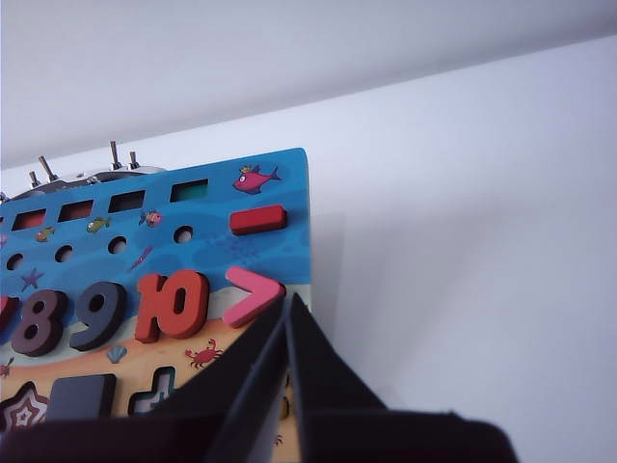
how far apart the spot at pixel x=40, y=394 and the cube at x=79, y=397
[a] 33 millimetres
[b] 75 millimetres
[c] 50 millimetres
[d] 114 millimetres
[a] 33 millimetres
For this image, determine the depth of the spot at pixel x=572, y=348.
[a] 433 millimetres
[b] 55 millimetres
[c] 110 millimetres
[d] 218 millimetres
[d] 218 millimetres
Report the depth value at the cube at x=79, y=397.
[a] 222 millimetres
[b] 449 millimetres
[a] 222 millimetres
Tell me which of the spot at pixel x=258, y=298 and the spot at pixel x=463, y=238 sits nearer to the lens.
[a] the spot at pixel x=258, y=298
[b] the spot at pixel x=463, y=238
[a] the spot at pixel x=258, y=298
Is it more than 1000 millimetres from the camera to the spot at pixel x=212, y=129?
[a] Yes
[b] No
[b] No
